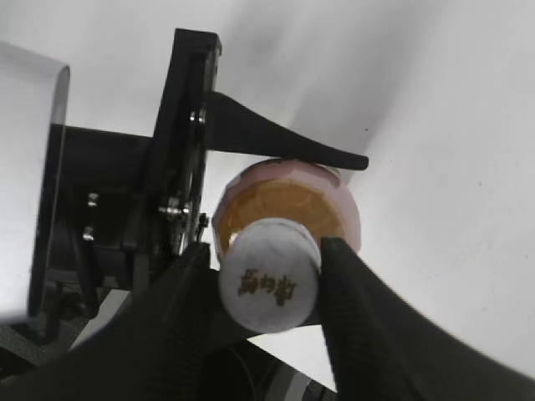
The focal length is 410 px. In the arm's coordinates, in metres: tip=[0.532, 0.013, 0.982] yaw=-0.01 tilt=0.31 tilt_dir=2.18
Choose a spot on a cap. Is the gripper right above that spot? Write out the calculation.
Cap: pixel (269, 285)
Going straight down, the gripper lands at: (265, 271)
Gap right in the picture ≈ 0.003 m
Gap up in the picture ≈ 0.000 m
Picture right, in the arm's axes = (cos(yaw), sin(yaw)) = (cos(-0.01), sin(-0.01)) = (1.000, -0.010)
Picture up, in the arm's axes = (-sin(yaw), cos(yaw)) = (0.010, 1.000)
Move = gap right × picture right + gap up × picture up = 0.003 × (1.000, -0.010) + 0.000 × (0.010, 1.000) = (0.003, 0.000) m
New position = tip + move = (0.532, 0.013) + (0.003, 0.000) = (0.535, 0.013) m
Length of the move = √(0.003² + 0.000²) = 0.003 m
Lined up (within 0.02 m)? 0.003 < 0.02, so yes
